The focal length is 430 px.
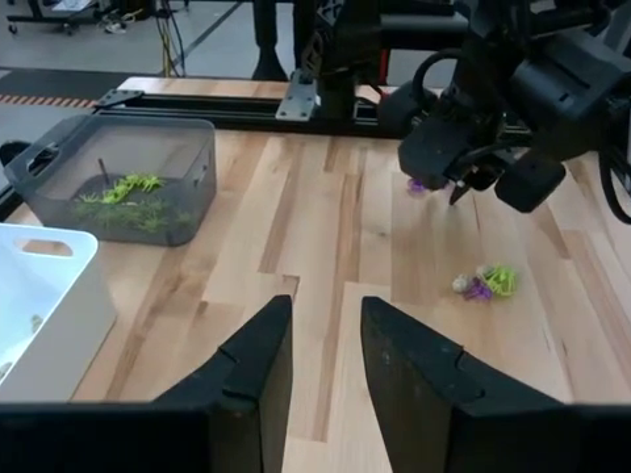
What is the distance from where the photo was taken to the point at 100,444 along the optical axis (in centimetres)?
3.4

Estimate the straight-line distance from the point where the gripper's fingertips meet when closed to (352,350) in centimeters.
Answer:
25.9

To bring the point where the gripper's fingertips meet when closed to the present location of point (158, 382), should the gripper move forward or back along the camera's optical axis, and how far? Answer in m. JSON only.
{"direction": "forward", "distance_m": 0.220}

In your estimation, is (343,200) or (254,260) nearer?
(254,260)

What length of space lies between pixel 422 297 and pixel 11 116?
10.041ft

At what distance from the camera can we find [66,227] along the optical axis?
0.448m

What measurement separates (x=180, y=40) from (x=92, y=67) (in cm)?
71.3

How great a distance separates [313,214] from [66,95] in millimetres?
2964

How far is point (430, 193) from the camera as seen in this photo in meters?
0.517

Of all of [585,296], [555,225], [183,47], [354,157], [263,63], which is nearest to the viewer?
[585,296]

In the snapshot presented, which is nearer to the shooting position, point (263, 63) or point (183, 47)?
point (263, 63)

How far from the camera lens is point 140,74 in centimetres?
300.4

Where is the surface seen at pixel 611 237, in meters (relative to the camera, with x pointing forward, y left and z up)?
(0.462, -0.309, -0.001)

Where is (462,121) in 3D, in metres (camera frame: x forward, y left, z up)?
(0.382, -0.128, 0.101)

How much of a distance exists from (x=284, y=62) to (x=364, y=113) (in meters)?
2.539

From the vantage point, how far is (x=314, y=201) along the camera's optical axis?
1.658 ft

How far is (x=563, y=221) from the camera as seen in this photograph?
0.480 metres

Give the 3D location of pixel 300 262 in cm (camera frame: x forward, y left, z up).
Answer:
(43.1, 1.6, -2.6)

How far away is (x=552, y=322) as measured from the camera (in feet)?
1.243

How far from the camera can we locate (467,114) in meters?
0.377

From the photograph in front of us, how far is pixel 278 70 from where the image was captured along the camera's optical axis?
267.9cm

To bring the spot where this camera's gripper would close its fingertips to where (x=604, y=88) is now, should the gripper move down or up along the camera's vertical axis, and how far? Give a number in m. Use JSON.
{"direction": "up", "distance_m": 0.116}

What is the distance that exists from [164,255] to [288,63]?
9.128ft

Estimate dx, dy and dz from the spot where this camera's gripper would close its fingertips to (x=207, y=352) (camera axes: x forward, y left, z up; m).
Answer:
(0.241, 0.094, -0.078)

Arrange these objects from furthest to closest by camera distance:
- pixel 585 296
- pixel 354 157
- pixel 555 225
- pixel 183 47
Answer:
1. pixel 183 47
2. pixel 354 157
3. pixel 555 225
4. pixel 585 296

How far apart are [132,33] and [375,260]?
4.040 metres

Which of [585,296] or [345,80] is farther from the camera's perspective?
[345,80]
